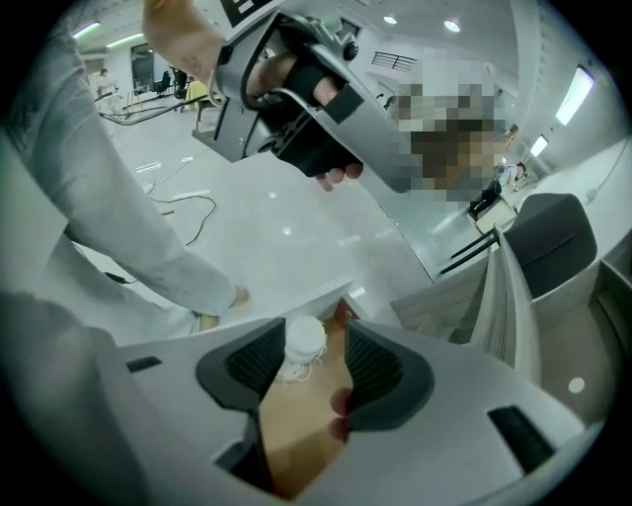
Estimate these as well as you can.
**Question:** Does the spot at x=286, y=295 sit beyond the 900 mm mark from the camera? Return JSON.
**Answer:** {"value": false}

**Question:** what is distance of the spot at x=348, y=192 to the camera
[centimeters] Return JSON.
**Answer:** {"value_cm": 109.8}

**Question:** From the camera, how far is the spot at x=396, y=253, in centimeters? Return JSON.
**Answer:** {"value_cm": 85.3}

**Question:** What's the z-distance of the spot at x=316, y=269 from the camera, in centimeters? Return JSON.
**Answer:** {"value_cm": 84.0}

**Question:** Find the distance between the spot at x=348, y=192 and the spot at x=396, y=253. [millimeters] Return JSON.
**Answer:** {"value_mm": 584}

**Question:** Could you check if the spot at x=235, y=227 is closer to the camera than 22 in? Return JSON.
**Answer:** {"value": false}

